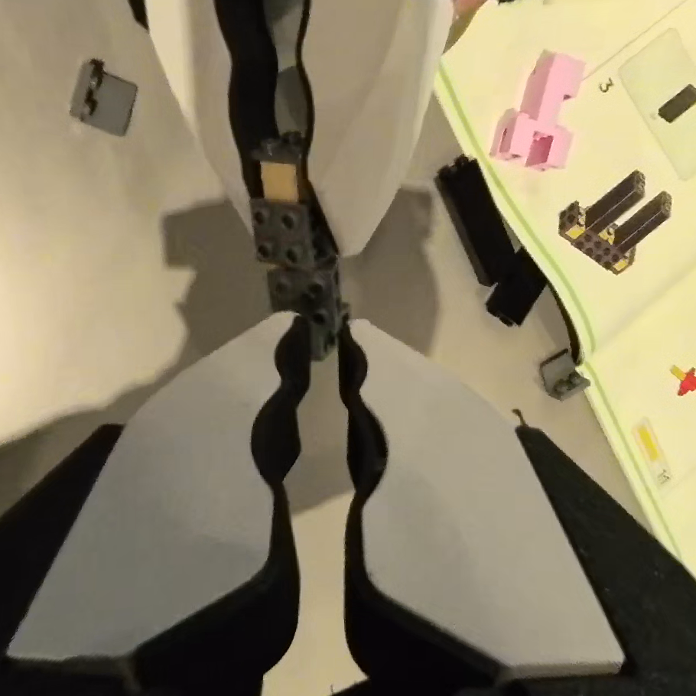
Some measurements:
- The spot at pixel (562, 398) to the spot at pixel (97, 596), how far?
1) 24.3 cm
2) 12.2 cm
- 1
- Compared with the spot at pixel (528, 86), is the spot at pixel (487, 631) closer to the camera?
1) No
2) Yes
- 2
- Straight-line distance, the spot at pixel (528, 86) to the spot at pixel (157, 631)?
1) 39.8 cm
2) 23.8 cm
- 2
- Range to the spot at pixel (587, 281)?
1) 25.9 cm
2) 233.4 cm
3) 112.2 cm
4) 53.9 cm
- 1
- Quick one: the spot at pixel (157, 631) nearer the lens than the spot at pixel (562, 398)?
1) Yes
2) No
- 1
